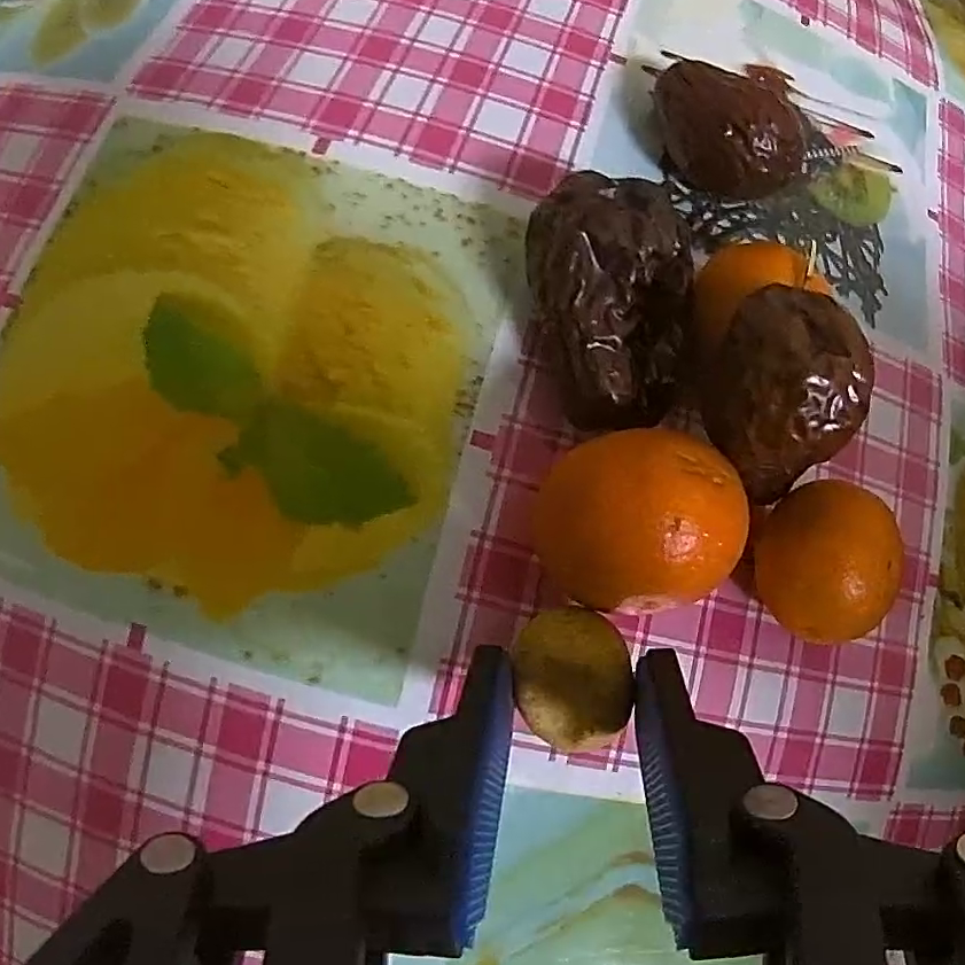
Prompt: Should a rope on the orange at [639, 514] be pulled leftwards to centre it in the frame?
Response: yes

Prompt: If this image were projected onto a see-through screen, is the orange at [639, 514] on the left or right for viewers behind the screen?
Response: left

